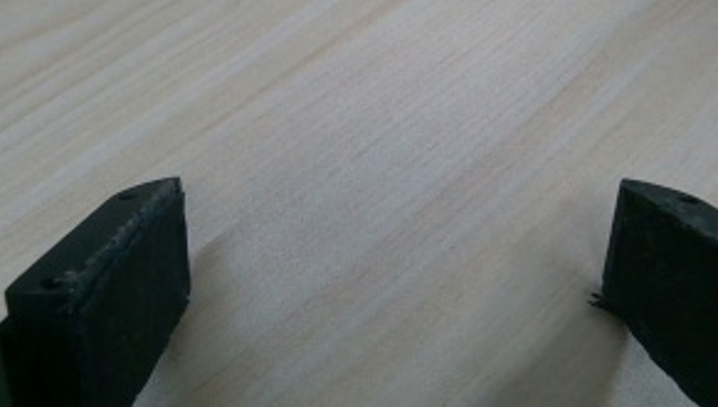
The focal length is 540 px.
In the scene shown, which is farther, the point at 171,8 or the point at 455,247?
the point at 171,8

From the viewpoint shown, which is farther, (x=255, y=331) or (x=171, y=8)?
(x=171, y=8)

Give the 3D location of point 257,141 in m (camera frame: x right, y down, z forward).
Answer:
(-0.023, -0.014, 0.119)

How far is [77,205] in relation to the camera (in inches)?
4.40

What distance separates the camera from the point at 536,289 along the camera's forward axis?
0.348 ft

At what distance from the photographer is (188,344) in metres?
0.101

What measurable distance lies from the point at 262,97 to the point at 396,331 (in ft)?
0.200

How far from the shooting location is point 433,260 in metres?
0.108

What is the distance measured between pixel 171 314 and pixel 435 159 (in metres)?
0.062

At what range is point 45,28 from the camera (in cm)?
13.2

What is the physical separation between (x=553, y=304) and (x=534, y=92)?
0.165ft

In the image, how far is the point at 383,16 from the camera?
135 mm

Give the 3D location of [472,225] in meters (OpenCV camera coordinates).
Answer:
(0.023, 0.004, 0.111)

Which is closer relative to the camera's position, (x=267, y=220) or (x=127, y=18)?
(x=267, y=220)

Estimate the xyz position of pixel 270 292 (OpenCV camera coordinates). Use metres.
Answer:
(-0.017, 0.017, 0.105)

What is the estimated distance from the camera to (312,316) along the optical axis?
103 mm

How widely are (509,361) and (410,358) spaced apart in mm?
18

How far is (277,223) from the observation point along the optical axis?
111mm

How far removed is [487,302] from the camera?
105mm

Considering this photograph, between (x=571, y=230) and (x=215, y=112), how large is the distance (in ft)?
0.268

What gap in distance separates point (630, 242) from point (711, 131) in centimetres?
5.6
